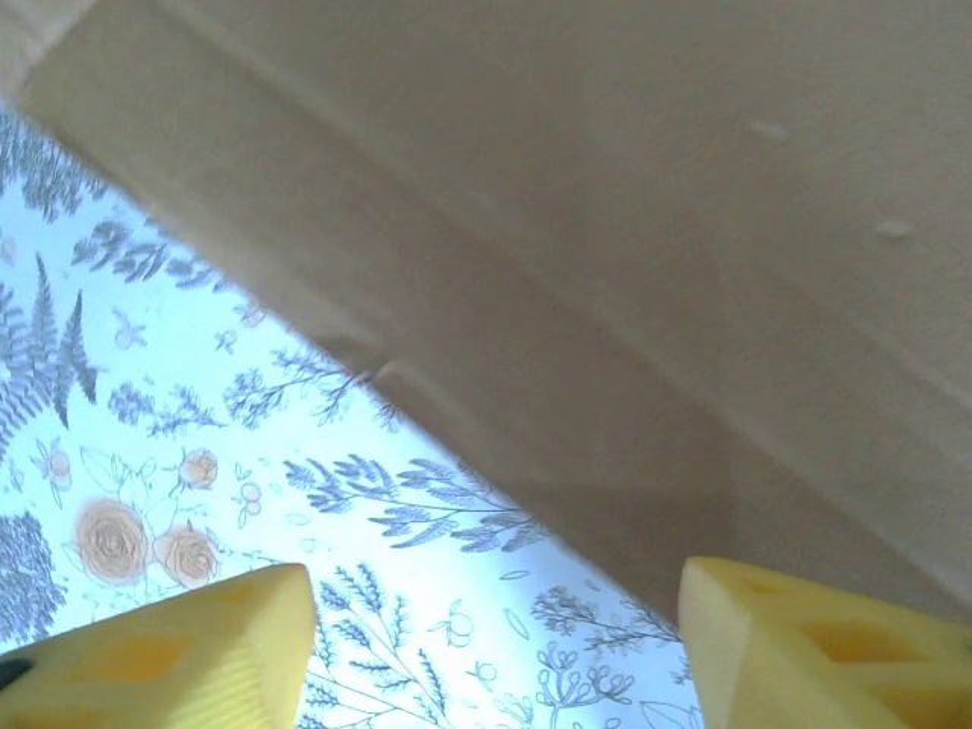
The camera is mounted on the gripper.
How much further along its pointing direction must the tool tip go to reach the level of the cardboard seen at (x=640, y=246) (cm)? Reply in plain English. Roughly 13.2 centimeters.
How should I move, left or right, to get my gripper in line with the cardboard? Reply in plain English. I'm going with right.
wrist cam says up or down from the gripper's centerline for the cardboard? Reply in plain English. Up, in the camera frame.
